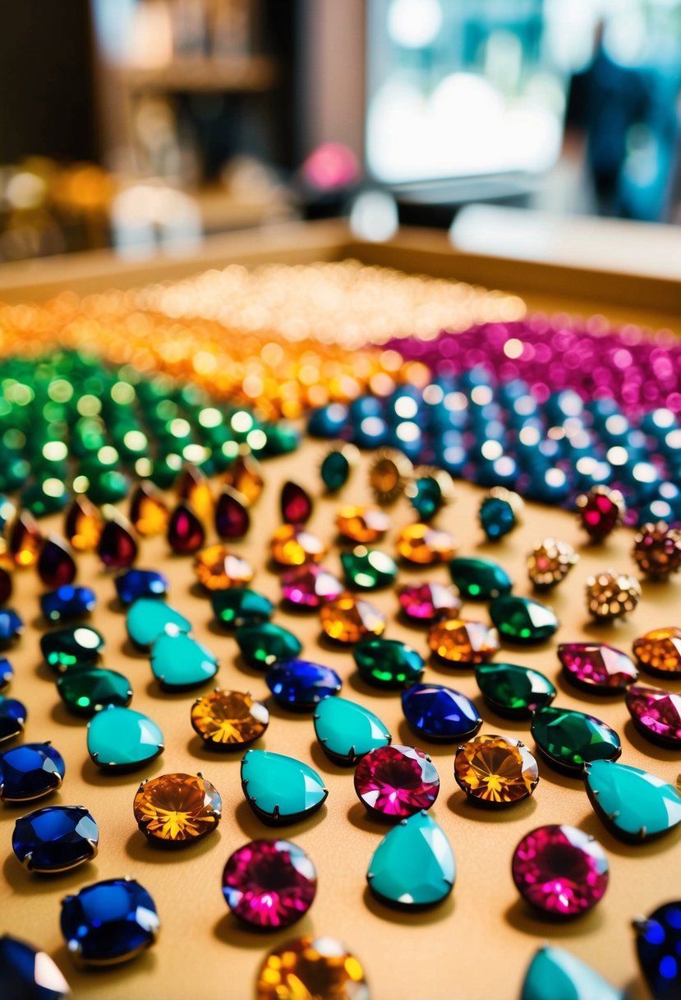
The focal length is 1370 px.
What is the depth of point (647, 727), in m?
0.221
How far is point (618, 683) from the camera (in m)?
0.234
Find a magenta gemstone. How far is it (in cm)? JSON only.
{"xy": [560, 870], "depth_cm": 18.7}
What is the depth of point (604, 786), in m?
0.201
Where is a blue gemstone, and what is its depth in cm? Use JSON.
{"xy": [109, 921], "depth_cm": 18.1}
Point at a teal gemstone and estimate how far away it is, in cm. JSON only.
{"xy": [412, 864], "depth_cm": 19.0}
